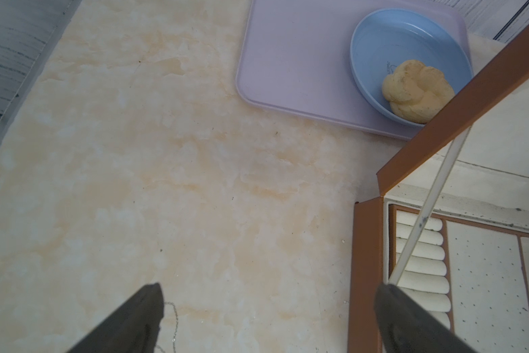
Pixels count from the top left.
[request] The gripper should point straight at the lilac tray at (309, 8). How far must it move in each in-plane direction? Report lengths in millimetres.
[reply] 80 mm to the right, 130 mm up
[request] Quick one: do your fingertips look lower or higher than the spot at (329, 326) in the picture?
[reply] higher
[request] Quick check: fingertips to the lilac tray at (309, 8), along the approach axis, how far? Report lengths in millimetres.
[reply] about 380 mm
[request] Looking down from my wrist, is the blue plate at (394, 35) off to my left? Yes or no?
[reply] no
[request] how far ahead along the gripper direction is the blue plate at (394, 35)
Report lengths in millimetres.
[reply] about 362 mm
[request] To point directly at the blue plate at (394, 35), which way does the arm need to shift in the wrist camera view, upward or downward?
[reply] up
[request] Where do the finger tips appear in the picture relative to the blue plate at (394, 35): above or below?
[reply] below
